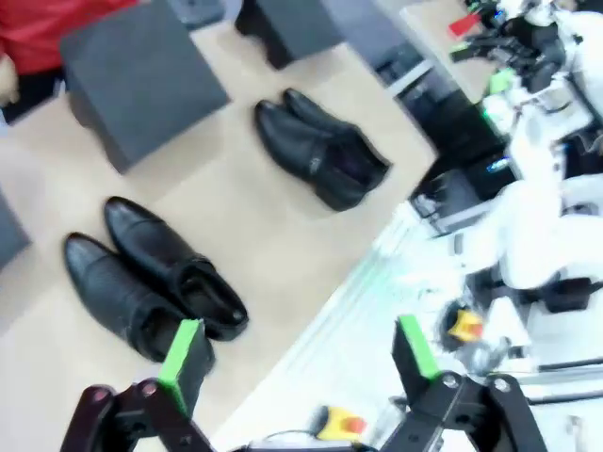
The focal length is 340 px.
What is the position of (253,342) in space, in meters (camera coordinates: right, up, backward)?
(-0.075, -0.176, -0.519)

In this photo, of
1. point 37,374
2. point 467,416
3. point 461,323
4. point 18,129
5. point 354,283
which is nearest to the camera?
point 467,416

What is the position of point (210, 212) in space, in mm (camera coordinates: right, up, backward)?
(-147, 31, -542)

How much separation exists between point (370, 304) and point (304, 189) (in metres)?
0.358

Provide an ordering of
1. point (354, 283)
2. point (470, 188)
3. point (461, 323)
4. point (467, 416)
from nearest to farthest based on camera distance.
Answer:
point (467, 416), point (354, 283), point (461, 323), point (470, 188)

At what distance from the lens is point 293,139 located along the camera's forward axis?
1.975 feet

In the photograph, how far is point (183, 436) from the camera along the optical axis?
78mm

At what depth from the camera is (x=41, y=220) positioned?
399mm

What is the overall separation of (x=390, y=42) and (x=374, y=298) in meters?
2.506

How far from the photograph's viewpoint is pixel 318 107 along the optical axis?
65.3 cm

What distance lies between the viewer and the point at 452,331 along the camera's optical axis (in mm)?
908

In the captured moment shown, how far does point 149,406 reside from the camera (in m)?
0.086

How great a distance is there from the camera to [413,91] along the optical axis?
1839 mm

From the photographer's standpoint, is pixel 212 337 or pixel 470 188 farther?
pixel 470 188

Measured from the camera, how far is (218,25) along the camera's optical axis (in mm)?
655

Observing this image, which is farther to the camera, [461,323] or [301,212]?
[461,323]

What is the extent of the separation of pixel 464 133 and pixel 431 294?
3.730 feet

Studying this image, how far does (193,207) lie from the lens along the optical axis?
1.736 feet

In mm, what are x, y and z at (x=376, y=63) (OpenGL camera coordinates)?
(537, 1198, -2202)

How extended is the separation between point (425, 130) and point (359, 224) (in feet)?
4.537

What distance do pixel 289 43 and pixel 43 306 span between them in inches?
25.93

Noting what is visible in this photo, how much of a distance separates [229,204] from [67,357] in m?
0.354

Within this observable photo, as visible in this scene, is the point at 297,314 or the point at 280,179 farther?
the point at 280,179
